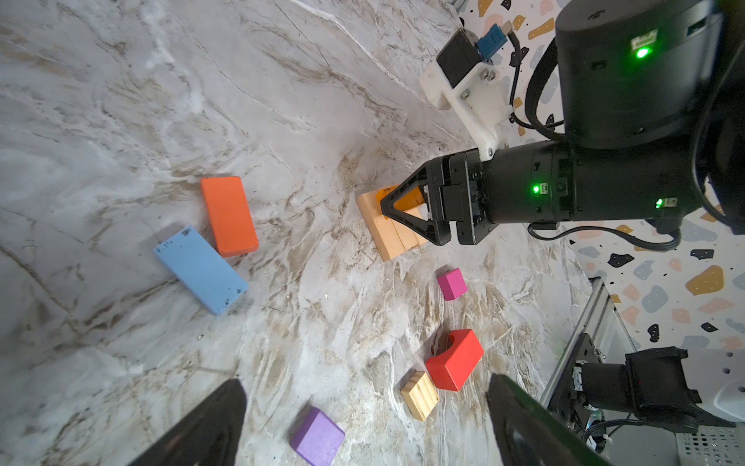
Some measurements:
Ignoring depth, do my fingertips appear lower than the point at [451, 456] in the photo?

No

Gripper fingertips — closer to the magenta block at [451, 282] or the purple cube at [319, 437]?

The purple cube

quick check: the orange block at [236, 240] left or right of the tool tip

Left

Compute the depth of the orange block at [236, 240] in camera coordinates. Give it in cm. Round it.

21 centimetres

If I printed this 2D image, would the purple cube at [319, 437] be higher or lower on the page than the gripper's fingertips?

Lower

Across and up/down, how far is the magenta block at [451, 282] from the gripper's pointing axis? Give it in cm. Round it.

Right by 11 centimetres, down by 10 centimetres

